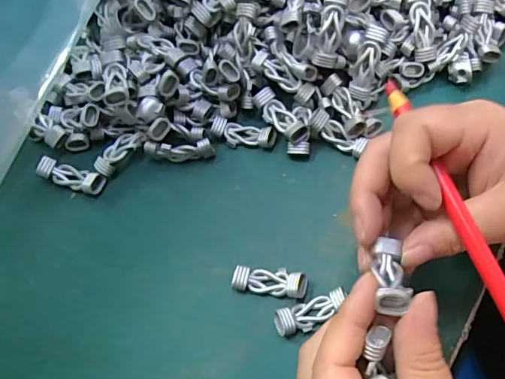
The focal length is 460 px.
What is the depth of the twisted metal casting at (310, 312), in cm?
27.0
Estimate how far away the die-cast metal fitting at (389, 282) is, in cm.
20.5
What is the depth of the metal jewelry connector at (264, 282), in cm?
27.9
